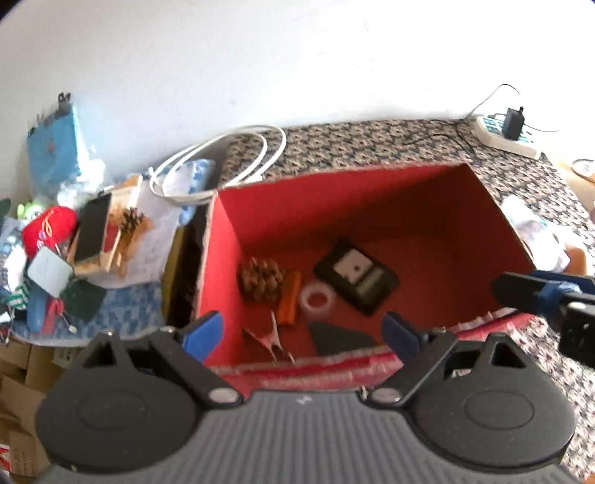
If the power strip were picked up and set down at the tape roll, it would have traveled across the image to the left.
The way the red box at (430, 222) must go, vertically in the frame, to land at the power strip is up.
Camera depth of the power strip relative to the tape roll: farther.
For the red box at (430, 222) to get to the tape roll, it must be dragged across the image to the left.
